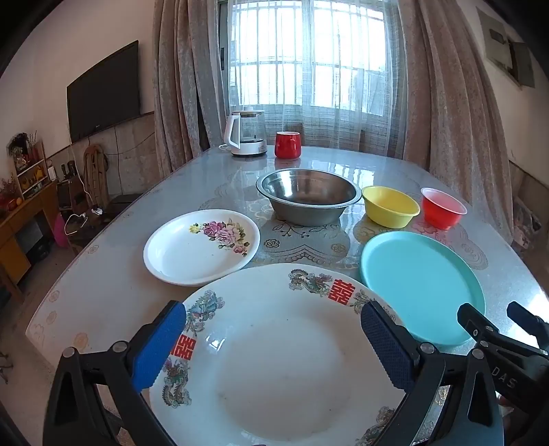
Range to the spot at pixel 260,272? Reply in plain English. 7.6 inches or so.
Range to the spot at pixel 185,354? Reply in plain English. 5.3 inches or so.
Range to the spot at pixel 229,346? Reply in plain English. 6.3 inches or so.
